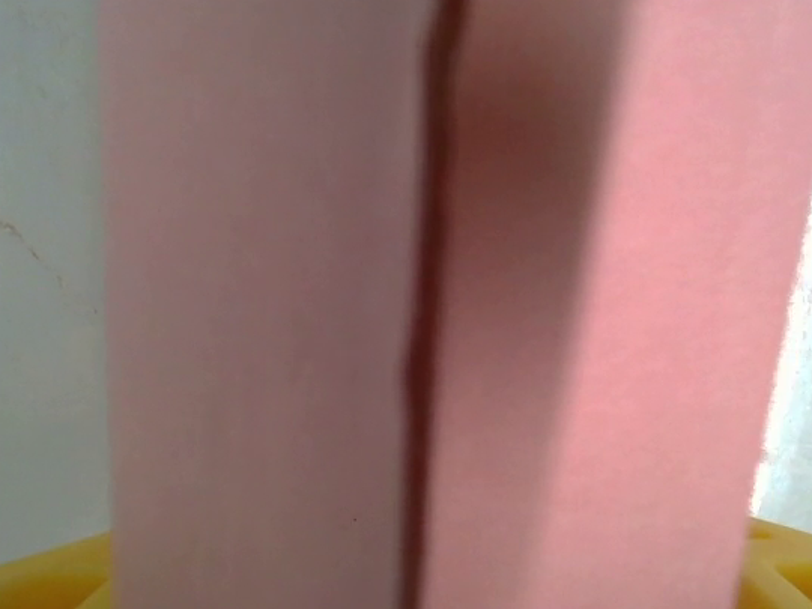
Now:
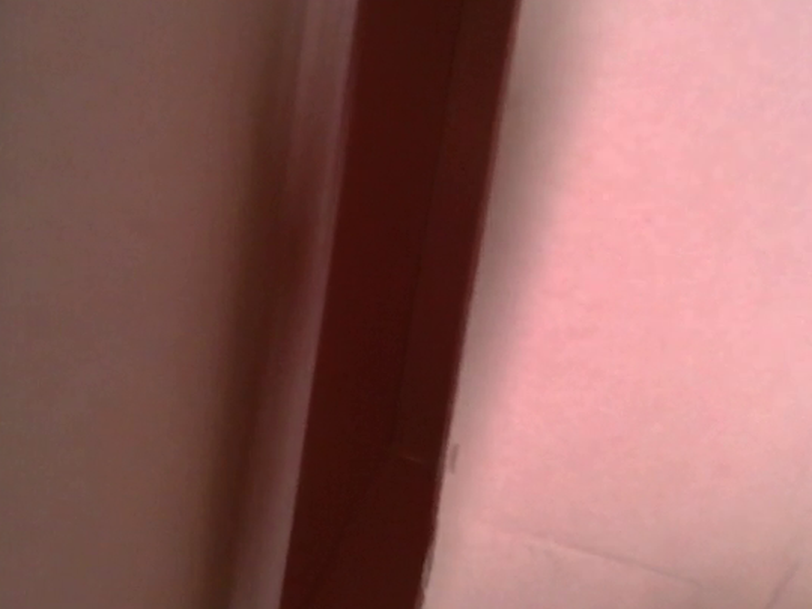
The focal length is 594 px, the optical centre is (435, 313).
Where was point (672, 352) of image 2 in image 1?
out of view
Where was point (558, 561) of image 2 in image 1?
out of view
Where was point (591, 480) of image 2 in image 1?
out of view
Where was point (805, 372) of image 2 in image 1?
out of view
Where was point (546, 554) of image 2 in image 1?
out of view
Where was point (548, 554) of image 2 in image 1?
out of view
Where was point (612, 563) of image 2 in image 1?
out of view
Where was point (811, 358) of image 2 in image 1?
out of view
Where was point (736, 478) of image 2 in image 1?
out of view
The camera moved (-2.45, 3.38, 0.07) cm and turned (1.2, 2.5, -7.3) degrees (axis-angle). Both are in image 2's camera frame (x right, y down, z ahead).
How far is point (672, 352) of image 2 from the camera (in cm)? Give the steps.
In image 1: out of view, so can't triangulate
Depth ≈ 4.7 cm
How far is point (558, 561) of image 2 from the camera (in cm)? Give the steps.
In image 1: out of view, so can't triangulate
Depth ≈ 4.9 cm
